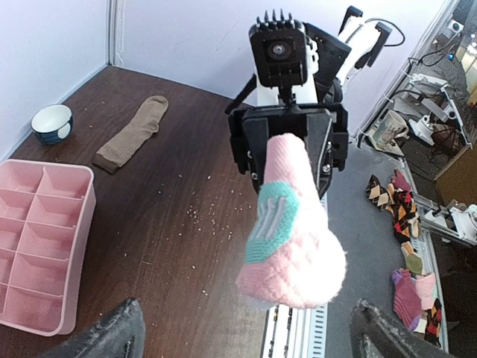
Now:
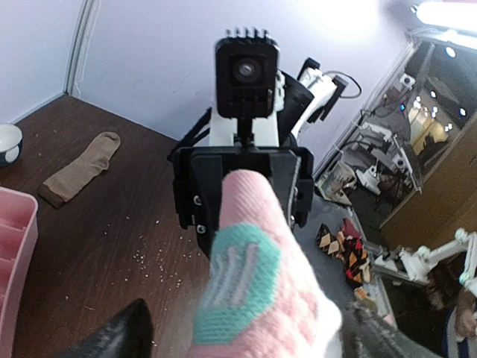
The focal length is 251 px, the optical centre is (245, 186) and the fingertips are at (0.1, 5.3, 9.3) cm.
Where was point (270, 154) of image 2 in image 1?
[308, 115]
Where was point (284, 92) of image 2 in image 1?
[318, 55]
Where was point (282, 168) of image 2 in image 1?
[317, 127]
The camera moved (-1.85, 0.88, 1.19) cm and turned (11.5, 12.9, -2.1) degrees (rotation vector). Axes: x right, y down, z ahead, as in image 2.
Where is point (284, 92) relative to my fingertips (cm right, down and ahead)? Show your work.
Match in image 1: (318, 55)
Lens distortion: too large to triangulate
Depth by eye: about 22.2 cm
Right of the camera: about 3.7 cm
Down from the camera: about -8.8 cm
Offset = (right, down, depth) - fingertips = (3.7, -8.8, 22.2) - (0.1, 5.3, 9.3) = (3.6, -14.1, 12.9) cm
Between the fingers? no
